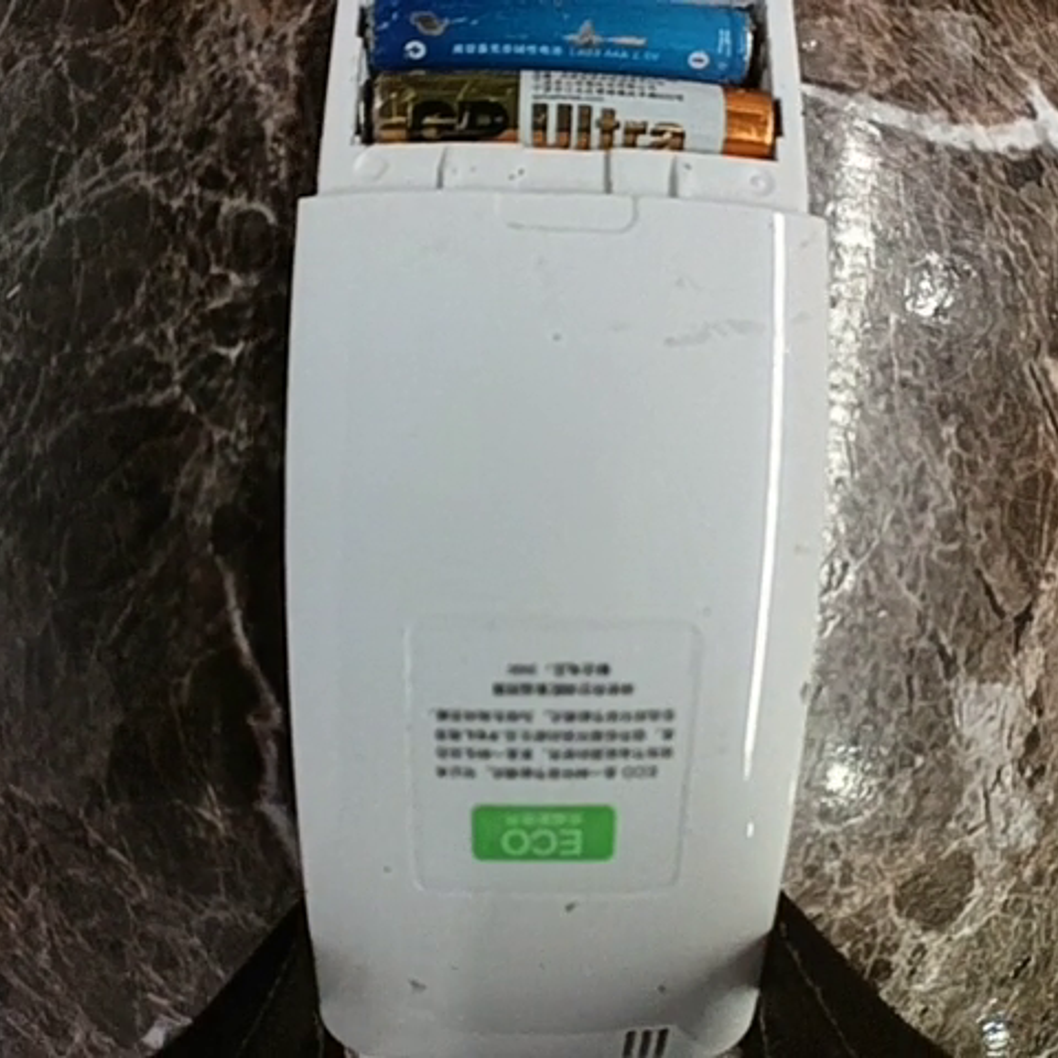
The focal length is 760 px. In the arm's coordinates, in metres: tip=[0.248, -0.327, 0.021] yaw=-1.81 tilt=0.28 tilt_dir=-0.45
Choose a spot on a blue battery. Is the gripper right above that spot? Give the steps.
Blue battery: at (697, 42)
Spot straight below the gripper: (541, 932)
Error right in the image ≈ 0.019 m
Error up in the image ≈ 0.109 m
Image right, in the arm's axes = (cos(yaw), sin(yaw)) = (cos(-1.81), sin(-1.81)) = (-0.237, -0.972)
Image up, in the arm's axes = (-sin(yaw), cos(yaw)) = (0.972, -0.237)
Move = error right × image right + error up × image up = 0.019 × (-0.237, -0.972) + 0.109 × (0.972, -0.237) = (0.101, -0.044) m
Goal = tip + move = (0.248, -0.327) + (0.101, -0.044) = (0.349, -0.371) m
Distance to move = √(0.101² + (-0.044)²) = 0.110 m
Lined up (within 0.02 m)? 0.110 ≥ 0.02, so no
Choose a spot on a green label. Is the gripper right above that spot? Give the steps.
Green label: at (510, 832)
Spot straight below the gripper: (541, 932)
Error right in the image ≈ -0.003 m
Error up in the image ≈ 0.025 m
Image right, in the arm's axes = (cos(yaw), sin(yaw)) = (cos(-1.81), sin(-1.81)) = (-0.237, -0.972)
Image up, in the arm's axes = (-sin(yaw), cos(yaw)) = (0.972, -0.237)
Move = error right × image right + error up × image up = -0.003 × (-0.237, -0.972) + 0.025 × (0.972, -0.237) = (0.025, -0.003) m
Goal = tip + move = (0.248, -0.327) + (0.025, -0.003) = (0.273, -0.330) m
Distance to move = √(0.025² + (-0.003)²) = 0.025 m
Lined up (within 0.02 m)? 0.025 ≥ 0.02, so no
